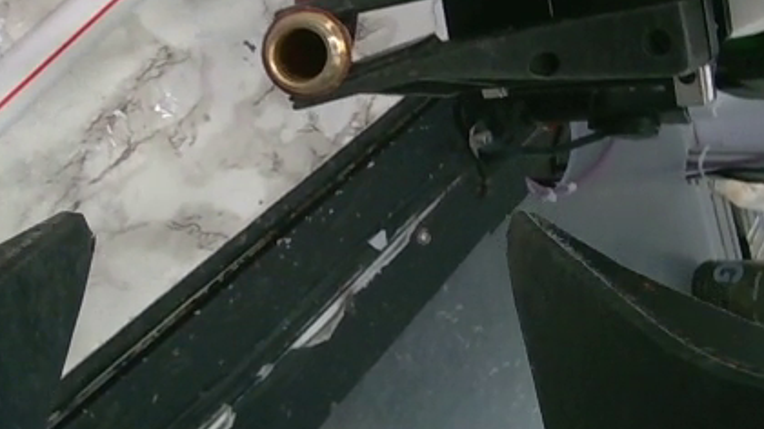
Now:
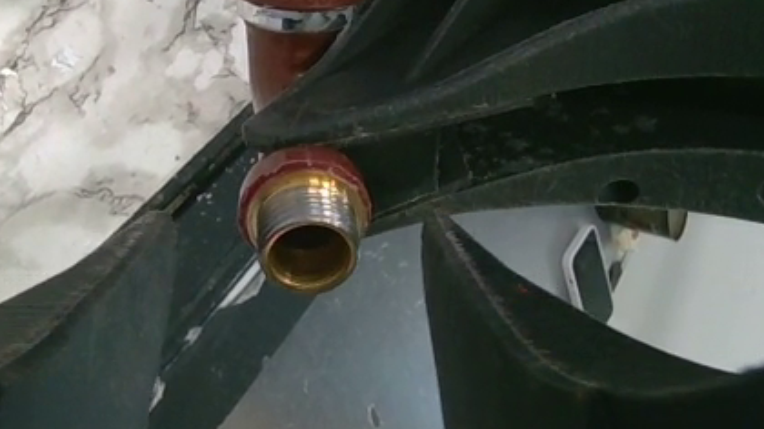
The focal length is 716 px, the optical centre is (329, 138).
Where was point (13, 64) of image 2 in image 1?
[123, 107]
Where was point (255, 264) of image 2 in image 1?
[329, 311]
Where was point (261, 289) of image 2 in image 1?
[332, 335]
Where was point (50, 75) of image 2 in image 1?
[153, 118]
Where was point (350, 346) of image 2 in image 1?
[420, 405]
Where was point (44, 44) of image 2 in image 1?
[150, 91]
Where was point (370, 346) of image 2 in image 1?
[440, 408]
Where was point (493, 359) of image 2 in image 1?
on the gripper
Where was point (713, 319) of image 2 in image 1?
out of view
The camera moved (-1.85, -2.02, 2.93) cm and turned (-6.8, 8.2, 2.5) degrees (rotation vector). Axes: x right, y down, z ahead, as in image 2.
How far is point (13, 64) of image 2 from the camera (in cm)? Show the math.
Match in image 1: (123, 107)
Lens distortion: small
Corrected for the turn = (123, 107) rotated by (6.8, -8.2, -2.5) degrees = (0, 29)
Parallax in y = 29 − 64 = -35 px
Pixels from centre = 29 − 138 = -109 px
Depth = (focal length × move down − pixels from centre × move ahead) / parallax = (716 × (-2.02) − (-109) × 2.93) / (-35) = (-1446.32 − (-319.37)) / (-35) = -1126.95 / (-35) = 32.2 cm
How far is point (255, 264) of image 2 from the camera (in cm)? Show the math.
Match in image 1: (329, 311)
Lens distortion: small
Corrected for the turn = (329, 311) rotated by (6.8, -8.2, -2.5) degrees = (232, 226)
Parallax in y = 226 − 264 = -38 px
Pixels from centre = 226 − 138 = 88 px
Depth = (focal length × move down − pixels from centre × move ahead) / parallax = (716 × (-2.02) − 88 × 2.93) / (-38) = (-1446.32 − 257.84) / (-38) = -1704.16 / (-38) = 44.8 cm
